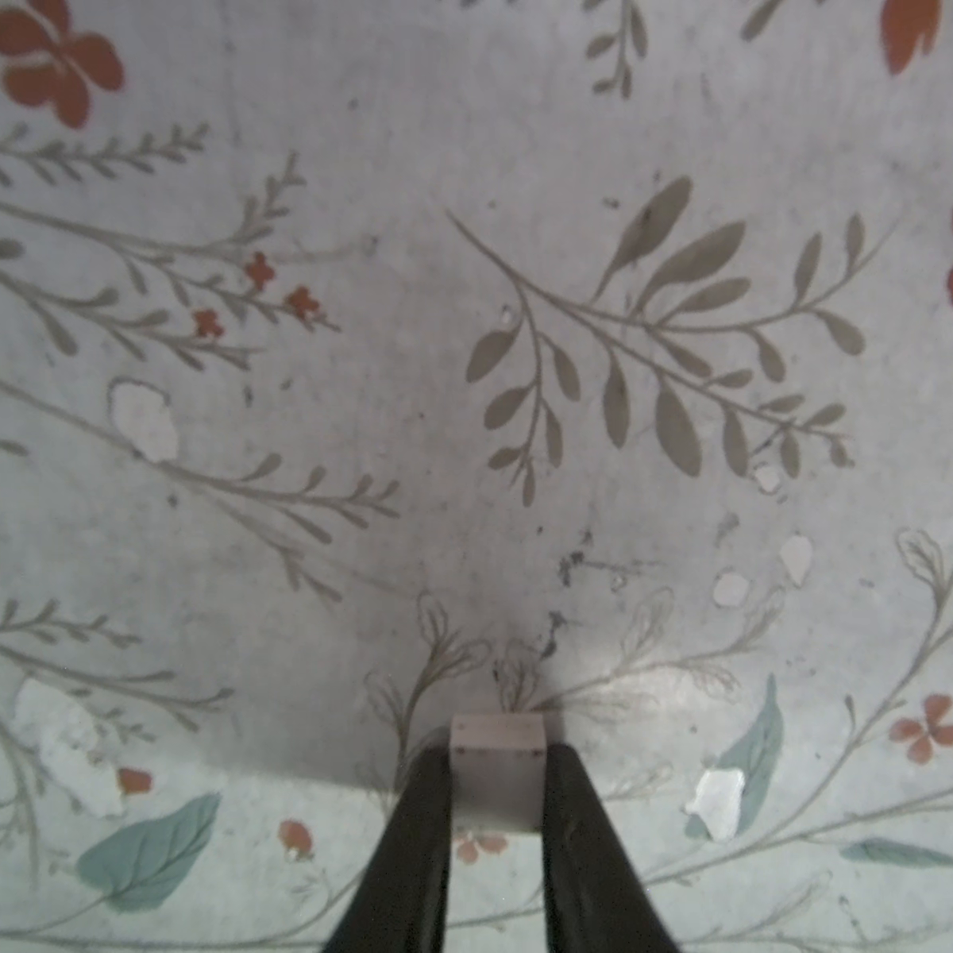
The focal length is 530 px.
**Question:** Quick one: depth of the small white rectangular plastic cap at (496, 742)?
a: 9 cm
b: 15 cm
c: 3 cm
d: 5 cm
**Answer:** a

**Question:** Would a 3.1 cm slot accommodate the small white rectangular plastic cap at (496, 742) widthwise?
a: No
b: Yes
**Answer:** b

